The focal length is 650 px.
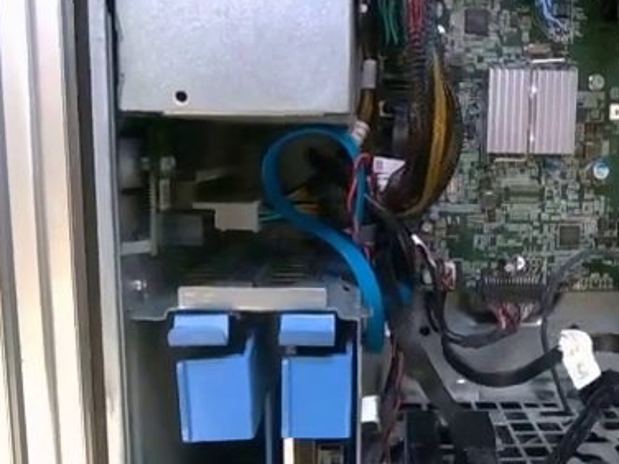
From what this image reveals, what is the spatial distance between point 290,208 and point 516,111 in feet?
0.42

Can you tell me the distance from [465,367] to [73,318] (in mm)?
213

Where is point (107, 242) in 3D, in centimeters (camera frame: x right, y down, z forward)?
(-5.4, 0.3, 18.5)

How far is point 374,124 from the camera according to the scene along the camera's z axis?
12.40 inches

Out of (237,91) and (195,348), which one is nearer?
(237,91)

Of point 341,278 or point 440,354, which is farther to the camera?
point 440,354

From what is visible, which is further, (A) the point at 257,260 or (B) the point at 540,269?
(B) the point at 540,269

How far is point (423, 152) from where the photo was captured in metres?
0.24

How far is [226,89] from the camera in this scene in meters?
0.18

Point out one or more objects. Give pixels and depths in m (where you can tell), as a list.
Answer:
- blue cable (343, 244)
- black cables (601, 402)
- motherboard (605, 162): 0.310 m

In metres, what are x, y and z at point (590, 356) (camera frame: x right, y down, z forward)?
(0.103, 0.046, 0.228)

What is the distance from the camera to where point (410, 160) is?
25.3 centimetres

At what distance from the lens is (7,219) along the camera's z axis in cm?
17.9

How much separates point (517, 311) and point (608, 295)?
57 mm

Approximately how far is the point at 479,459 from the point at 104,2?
14.4cm

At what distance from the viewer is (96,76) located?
0.18 metres

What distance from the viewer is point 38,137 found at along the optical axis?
17.7cm

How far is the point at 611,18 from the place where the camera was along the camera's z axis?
0.27 meters
